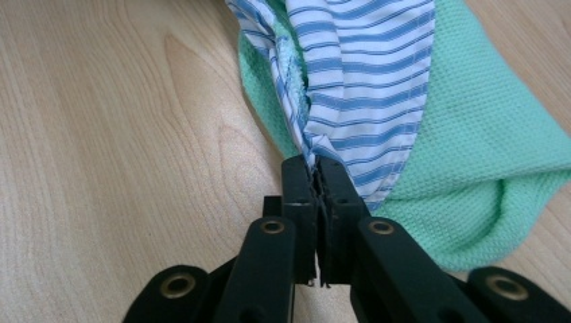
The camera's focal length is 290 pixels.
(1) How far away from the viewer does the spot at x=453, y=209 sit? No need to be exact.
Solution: about 13 centimetres
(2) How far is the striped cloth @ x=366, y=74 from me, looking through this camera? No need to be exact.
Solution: about 13 centimetres
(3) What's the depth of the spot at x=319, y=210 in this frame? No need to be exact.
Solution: about 8 centimetres
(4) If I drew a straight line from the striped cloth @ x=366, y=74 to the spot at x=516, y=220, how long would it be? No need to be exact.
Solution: about 9 centimetres
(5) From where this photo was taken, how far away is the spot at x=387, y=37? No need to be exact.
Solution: about 14 centimetres
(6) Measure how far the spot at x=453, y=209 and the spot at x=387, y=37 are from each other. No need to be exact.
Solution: about 8 centimetres
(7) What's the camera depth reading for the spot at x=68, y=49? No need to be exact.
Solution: about 13 centimetres
